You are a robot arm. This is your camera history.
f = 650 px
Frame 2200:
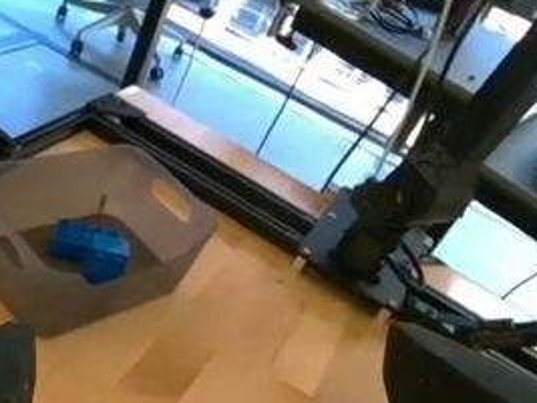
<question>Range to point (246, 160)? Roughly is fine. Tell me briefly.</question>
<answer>It's 925 mm away.</answer>
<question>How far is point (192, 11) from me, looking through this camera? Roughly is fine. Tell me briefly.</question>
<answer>3627 mm, roughly.</answer>
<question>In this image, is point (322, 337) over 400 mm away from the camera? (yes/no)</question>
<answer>Yes</answer>
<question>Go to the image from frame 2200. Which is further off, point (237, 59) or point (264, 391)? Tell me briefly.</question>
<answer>My answer is point (237, 59).</answer>
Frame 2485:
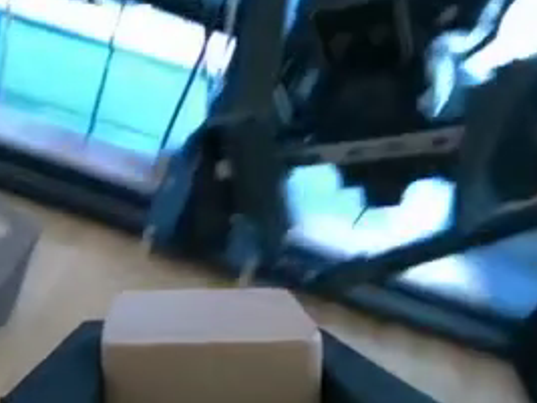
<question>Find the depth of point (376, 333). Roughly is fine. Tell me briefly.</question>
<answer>Close to 710 mm.</answer>
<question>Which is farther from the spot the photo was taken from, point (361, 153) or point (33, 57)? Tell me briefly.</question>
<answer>Point (33, 57) is the farther one.</answer>
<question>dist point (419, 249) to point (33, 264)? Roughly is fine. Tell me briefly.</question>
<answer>It comes to 392 mm.</answer>
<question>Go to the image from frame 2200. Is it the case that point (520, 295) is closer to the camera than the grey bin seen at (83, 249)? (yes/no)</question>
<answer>No</answer>
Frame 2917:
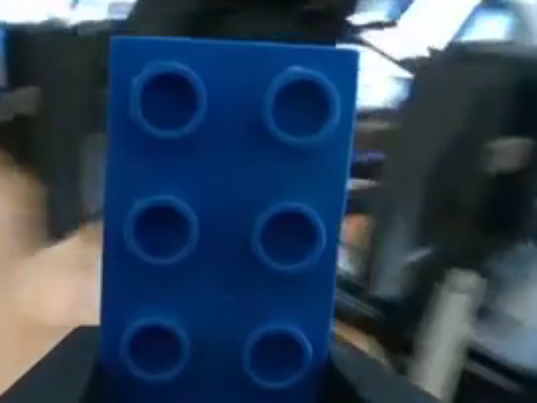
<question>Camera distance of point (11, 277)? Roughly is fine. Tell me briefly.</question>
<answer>That's 437 mm.</answer>
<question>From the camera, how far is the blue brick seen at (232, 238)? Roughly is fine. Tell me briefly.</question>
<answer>The camera is 89 mm from the blue brick seen at (232, 238).</answer>
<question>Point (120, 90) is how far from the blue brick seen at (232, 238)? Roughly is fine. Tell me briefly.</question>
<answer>About 25 mm, straight-line.</answer>
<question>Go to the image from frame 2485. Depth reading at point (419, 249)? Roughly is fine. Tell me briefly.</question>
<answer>703 mm or so.</answer>
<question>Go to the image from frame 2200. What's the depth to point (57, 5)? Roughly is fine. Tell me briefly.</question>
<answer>Depth: 3791 mm.</answer>
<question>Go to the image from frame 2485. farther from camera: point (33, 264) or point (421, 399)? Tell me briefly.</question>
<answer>The farther one is point (33, 264).</answer>
